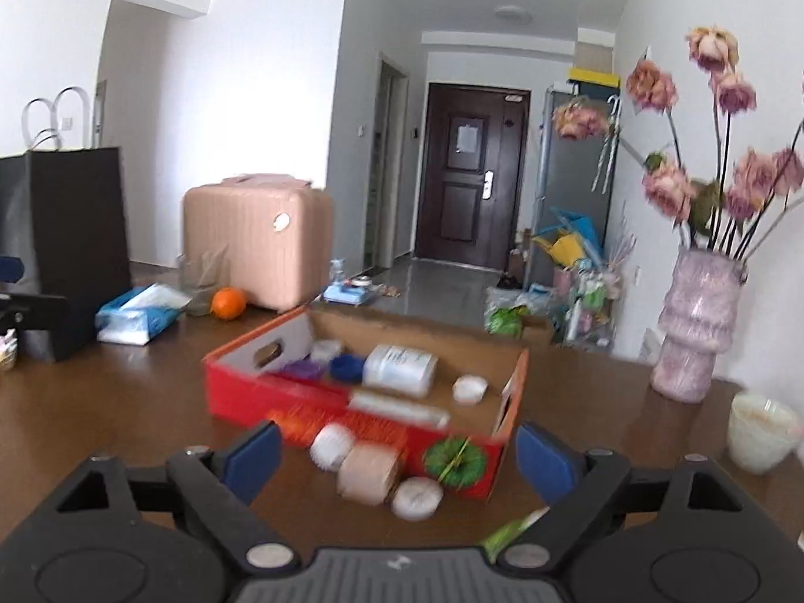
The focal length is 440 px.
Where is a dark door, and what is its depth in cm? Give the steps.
Location: (473, 177)
Edges: (423, 171), (518, 181)
Span in pixels = √((518 - 423)² + (181 - 171)²) = 96 px
Real span ≈ 107.4 cm
Distance = focal length × real span / span in pixels = 440 × 107.4 / 96 = 492.2 cm
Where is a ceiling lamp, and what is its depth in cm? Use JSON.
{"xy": [513, 13], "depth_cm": 313.9}
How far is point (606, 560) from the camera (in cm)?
5.2
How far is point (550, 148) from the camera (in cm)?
280.9
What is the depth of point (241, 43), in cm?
272.4
